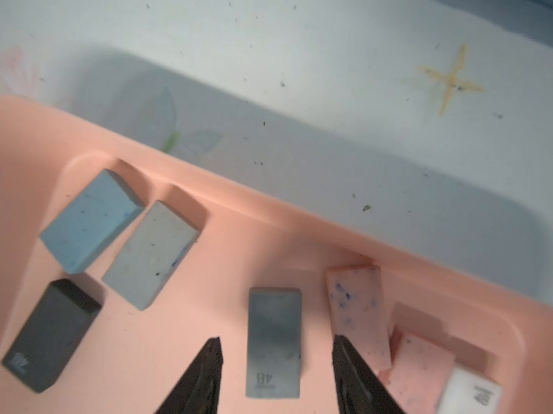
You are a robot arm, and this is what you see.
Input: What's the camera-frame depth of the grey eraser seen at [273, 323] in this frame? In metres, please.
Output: 0.110
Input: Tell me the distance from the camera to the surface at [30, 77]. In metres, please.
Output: 0.128
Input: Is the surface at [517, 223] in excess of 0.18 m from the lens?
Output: No
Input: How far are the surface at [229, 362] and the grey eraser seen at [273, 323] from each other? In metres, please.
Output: 0.034
